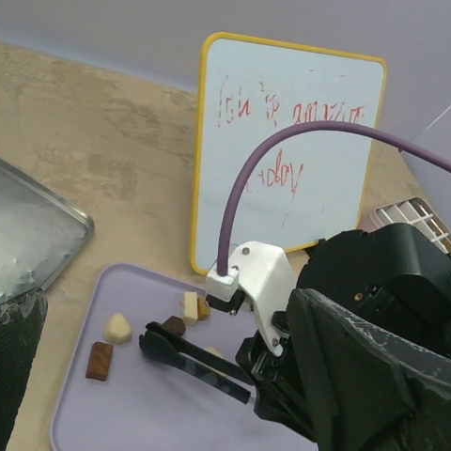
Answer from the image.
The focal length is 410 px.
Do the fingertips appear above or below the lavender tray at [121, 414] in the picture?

Above

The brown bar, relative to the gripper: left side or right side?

left

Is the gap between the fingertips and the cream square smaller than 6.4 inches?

Nope

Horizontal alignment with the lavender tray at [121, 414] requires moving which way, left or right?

left

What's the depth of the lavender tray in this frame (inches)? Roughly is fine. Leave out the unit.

15

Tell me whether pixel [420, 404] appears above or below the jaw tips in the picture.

Below

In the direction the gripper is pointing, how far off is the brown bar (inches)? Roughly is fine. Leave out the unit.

4

